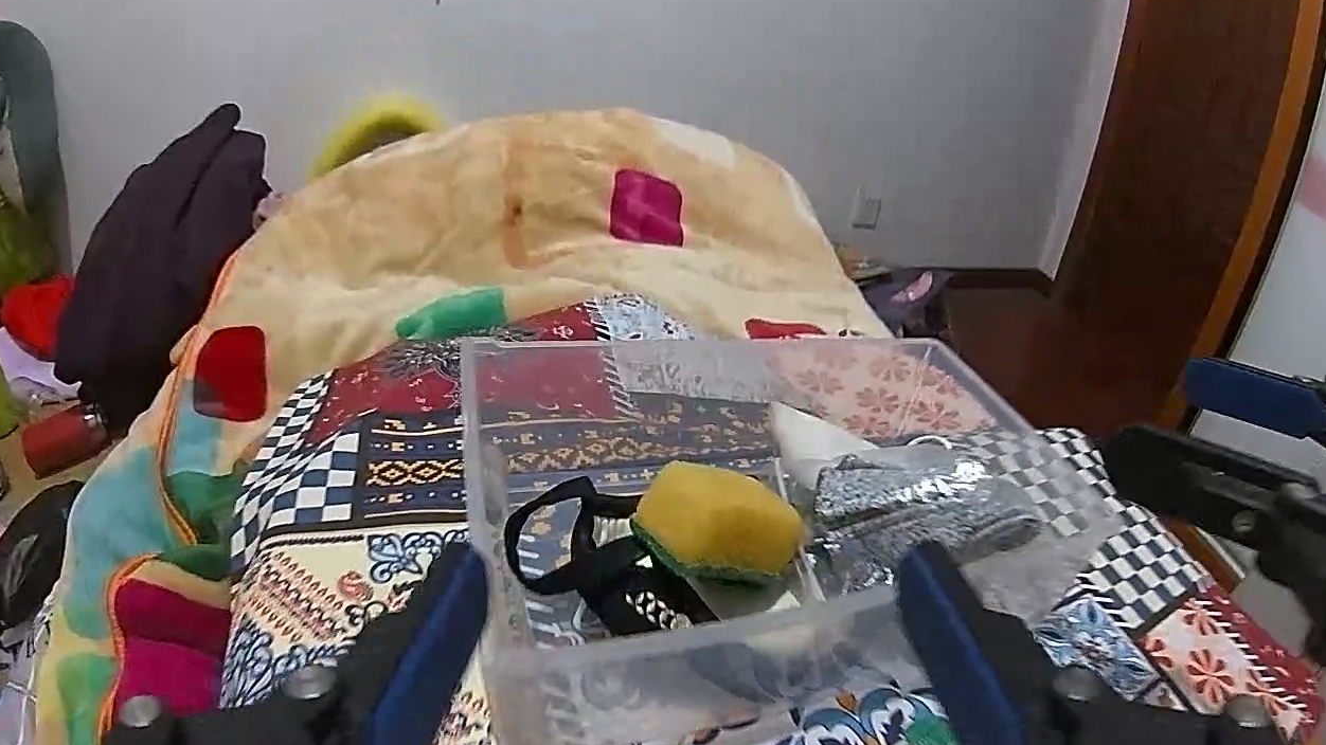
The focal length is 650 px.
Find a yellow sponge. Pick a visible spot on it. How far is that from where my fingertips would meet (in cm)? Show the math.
Where the fingertips would meet: pixel (694, 549), depth: about 13.1 cm
Yellow sponge: pixel (709, 521), depth: about 20.3 cm
Forward = object depth - fingertip depth = 20.3 - 13.1 = 7.2 cm
Right of the fingertips: about 0.4 cm
Down from the fingertips: about 1.0 cm
Distance = sqrt(forward^2 + right^2 + down^2) = sqrt(7.2^2 + 0.4^2 + 1.0^2) = 7.3 cm
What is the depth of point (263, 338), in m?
0.50
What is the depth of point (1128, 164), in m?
1.73
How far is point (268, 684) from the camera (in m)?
0.19
